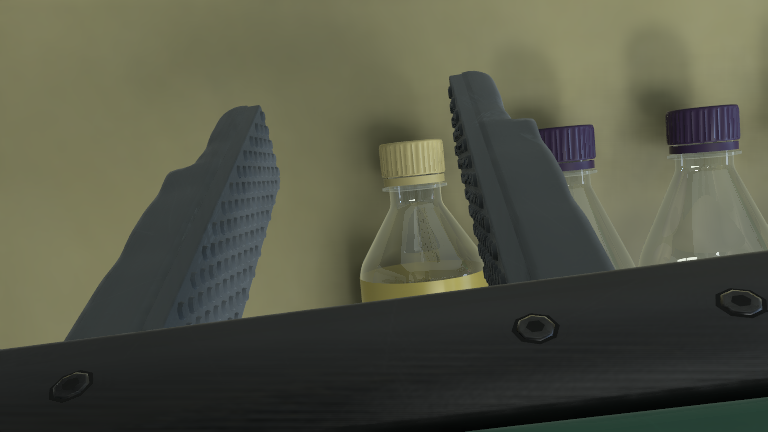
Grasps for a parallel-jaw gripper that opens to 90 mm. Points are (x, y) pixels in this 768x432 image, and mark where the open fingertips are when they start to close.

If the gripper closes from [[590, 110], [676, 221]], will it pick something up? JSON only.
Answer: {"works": false, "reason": "slips"}

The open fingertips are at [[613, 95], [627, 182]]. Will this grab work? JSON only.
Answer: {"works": false, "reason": "misses"}

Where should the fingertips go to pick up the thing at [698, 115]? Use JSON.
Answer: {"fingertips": [[683, 87], [690, 175]]}

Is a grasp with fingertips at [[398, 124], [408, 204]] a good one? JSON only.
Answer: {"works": true}

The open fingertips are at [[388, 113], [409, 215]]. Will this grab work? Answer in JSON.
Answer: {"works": true}

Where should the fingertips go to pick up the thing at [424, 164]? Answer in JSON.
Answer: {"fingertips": [[410, 121], [414, 206]]}

